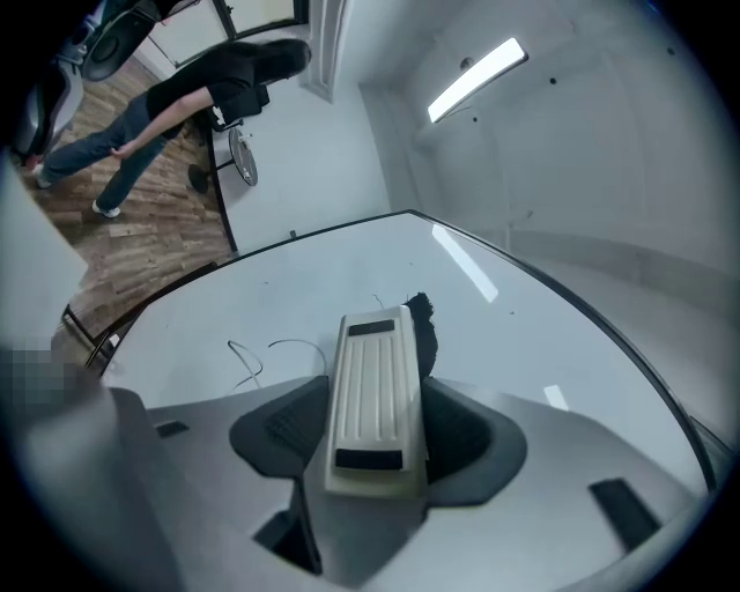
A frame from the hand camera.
<question>Let me check the distance from point (501, 347) to the eraser at (372, 393). (in m) A rough figure will do.</question>
<answer>0.11m</answer>
<question>Tell me if the eraser at (372, 393) is beyond 0.06m from the camera. Yes or no?</question>
<answer>Yes</answer>
<question>Compute the depth difference, point (337, 154) minus point (371, 241). (in m) A rough figure will do.</question>
<answer>1.72m</answer>
<question>Which has the larger depth value, point (340, 147) or point (512, 357)?</question>
<answer>Point (340, 147)</answer>
<question>Now determine: point (501, 347) or point (436, 172), which is farther from the camera?</question>
<answer>Point (436, 172)</answer>
